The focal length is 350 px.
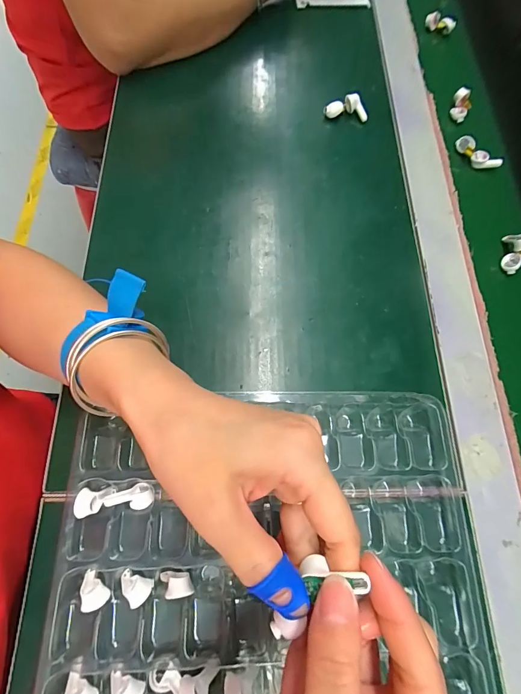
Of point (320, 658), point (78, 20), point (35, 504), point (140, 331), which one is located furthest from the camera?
point (78, 20)

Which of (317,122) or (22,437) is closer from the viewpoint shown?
(22,437)

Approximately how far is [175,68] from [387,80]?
23.6 centimetres

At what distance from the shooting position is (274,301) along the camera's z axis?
0.302 meters

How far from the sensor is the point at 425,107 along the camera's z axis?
0.379m

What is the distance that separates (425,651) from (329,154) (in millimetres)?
383

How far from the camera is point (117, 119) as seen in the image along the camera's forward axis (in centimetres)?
41.6

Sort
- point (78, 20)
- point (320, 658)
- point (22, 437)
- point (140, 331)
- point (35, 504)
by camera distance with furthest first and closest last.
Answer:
point (78, 20) > point (22, 437) > point (35, 504) > point (140, 331) > point (320, 658)

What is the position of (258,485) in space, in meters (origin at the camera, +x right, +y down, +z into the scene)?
(-0.001, 0.058, 0.147)

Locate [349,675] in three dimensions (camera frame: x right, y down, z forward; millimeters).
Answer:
(31, 112, 119)

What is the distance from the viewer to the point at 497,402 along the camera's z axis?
0.279 metres

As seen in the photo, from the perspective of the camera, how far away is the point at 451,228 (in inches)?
12.97

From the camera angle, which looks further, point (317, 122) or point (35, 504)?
point (317, 122)

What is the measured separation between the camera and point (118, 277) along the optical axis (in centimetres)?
20.7

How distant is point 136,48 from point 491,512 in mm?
521

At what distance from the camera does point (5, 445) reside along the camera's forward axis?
0.242m

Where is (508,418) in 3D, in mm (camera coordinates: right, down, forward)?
(194, 56, 274)

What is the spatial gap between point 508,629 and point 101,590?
0.260 m

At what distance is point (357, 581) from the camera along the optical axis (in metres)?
0.136

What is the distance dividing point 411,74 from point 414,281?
26.7 centimetres

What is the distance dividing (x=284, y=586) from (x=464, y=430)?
0.672 feet

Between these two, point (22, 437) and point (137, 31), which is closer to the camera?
point (22, 437)

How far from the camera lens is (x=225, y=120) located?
368 millimetres
